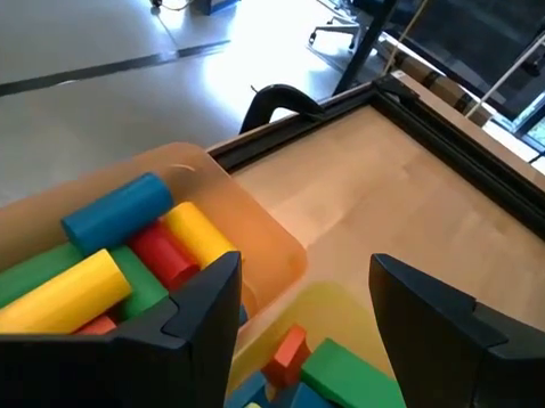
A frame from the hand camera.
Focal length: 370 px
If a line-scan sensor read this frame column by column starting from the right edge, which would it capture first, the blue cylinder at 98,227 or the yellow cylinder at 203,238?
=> The yellow cylinder
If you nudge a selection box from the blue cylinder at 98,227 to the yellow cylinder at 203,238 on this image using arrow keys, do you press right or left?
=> Right
